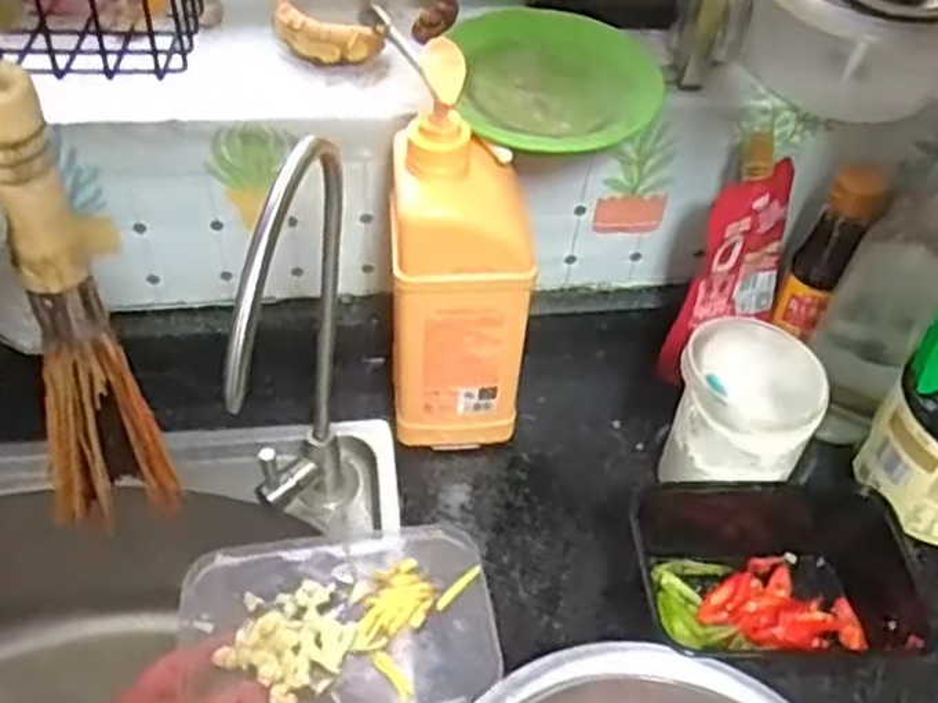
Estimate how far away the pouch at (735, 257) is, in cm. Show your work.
Endpoints: (767, 132), (677, 384)
Actual size ~ 18.7 cm
Apparent size = sqrt((767 - 677)**2 + (384 - 132)**2) = 268 px
Focal length ~ 940 px
Depth = focal length * actual size / apparent size = 940 * 18.7 / 268 = 65.6 cm
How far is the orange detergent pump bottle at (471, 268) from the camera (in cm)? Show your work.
Endpoints: (448, 38), (458, 450)
Actual size ~ 25.6 cm
Apparent size = sqrt((458 - 448)**2 + (450 - 38)**2) = 412 px
Depth = focal length * actual size / apparent size = 940 * 25.6 / 412 = 58.4 cm
